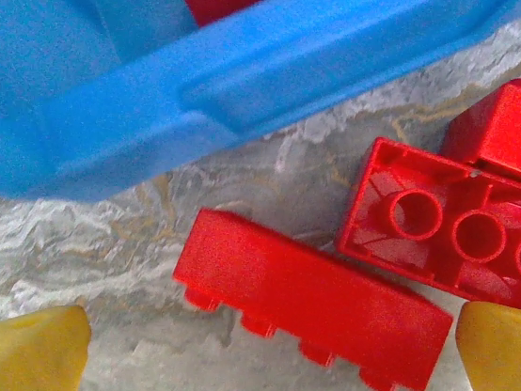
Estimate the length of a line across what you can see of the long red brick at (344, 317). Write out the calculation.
Real size ≈ 6.3 cm
Opposite edges: (184, 247), (437, 359)
Apparent size = √((437 − 184)² + (359 − 247)²) = 277 px
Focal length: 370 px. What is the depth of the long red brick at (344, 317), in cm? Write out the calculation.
Depth = focal length × real size ÷ apparent size = 370 × 6.3 ÷ 277 = 8.4 cm
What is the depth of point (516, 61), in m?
0.12
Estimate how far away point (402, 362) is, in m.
0.08
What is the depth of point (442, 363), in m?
0.11
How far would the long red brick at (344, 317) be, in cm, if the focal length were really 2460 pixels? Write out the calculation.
Depth = focal length × real size ÷ apparent size = 2460 × 6.3 ÷ 277 = 55.9 cm
